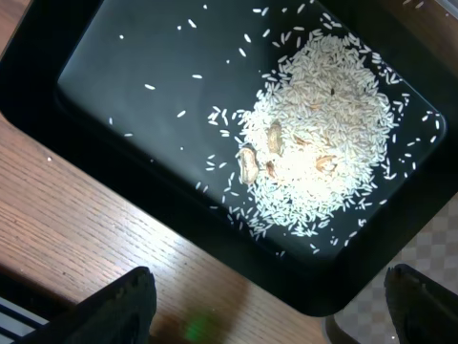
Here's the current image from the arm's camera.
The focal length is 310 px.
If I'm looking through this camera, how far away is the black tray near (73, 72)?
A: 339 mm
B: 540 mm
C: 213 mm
C: 213 mm
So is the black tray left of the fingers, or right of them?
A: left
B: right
A: left
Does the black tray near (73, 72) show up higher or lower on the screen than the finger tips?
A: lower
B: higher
B: higher
